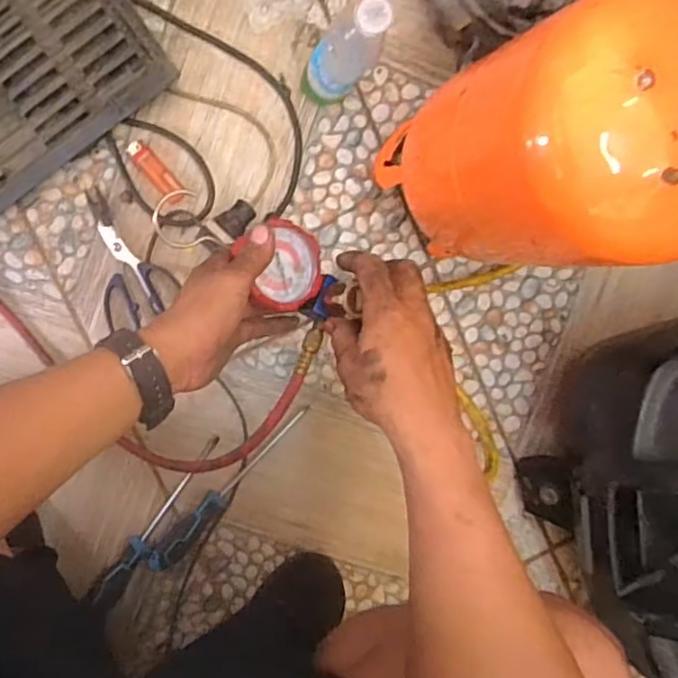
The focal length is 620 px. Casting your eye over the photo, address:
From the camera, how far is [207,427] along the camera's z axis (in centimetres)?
70.3

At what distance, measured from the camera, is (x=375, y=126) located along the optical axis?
2.362ft

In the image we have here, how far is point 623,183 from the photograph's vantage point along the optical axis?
0.42m

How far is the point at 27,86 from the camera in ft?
1.93

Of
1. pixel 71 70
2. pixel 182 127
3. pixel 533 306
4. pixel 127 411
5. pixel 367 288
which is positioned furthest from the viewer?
pixel 533 306

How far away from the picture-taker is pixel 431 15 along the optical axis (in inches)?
28.05

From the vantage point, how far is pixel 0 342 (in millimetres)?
639

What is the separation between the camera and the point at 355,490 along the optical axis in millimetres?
761

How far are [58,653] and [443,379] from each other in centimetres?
41.2

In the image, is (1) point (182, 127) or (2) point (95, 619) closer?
(2) point (95, 619)

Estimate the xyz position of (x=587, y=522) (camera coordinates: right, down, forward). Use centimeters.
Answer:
(24.1, 18.4, 67.9)

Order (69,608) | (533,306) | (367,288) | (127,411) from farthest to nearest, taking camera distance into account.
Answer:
1. (533,306)
2. (69,608)
3. (367,288)
4. (127,411)

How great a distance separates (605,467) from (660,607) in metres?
0.14

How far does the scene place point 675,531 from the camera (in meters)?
0.65

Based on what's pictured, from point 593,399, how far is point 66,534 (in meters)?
0.59

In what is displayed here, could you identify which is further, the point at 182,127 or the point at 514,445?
the point at 514,445

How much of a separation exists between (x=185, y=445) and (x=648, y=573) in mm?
487

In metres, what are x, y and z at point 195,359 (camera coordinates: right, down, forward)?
(-0.104, 0.014, 0.431)

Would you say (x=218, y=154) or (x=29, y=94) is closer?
(x=29, y=94)

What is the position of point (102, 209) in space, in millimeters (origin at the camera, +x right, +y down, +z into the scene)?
(-264, -144, 650)

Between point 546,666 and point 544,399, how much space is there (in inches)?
18.81

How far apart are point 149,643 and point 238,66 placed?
67.1 centimetres

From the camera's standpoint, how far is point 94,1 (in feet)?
1.96
